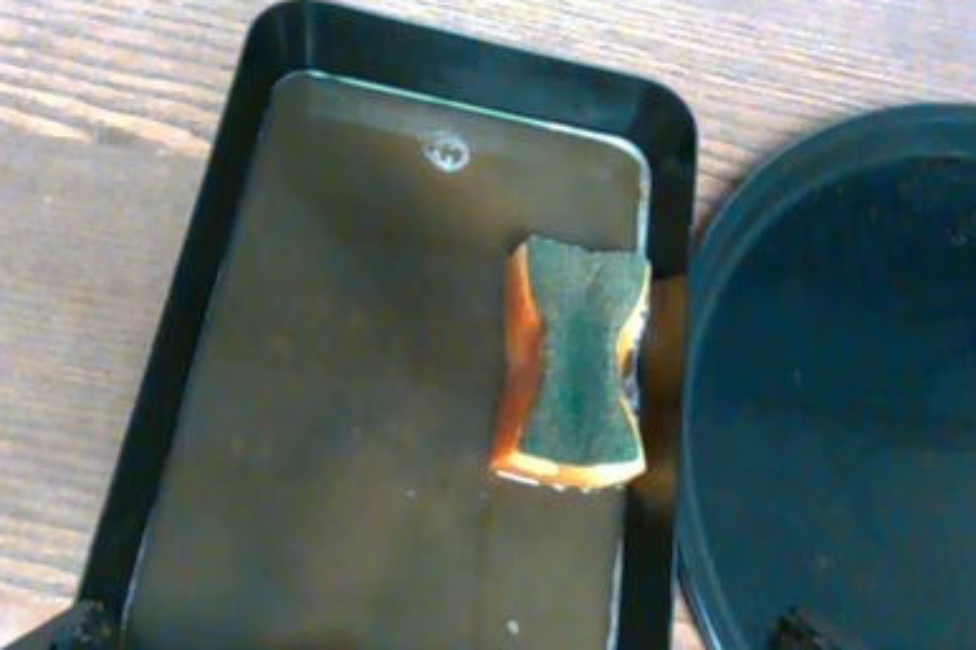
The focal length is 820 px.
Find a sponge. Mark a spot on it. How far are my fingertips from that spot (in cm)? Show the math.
Where the fingertips would meet: pixel (436, 648), depth ≈ 9.5 cm
Sponge: pixel (575, 289), depth ≈ 31.9 cm
Forward = object depth - fingertip depth = 31.9 - 9.5 = 22.4 cm
Right of the fingertips ≈ 5.1 cm
Down from the fingertips ≈ -6.0 cm
Total distance = sqrt(forward^2 + right^2 + down^2) = sqrt(22.4^2 + 5.1^2 + (-6.0)^2) = 23.7 cm
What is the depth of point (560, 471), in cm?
29.9
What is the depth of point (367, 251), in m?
0.338
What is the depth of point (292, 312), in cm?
32.4
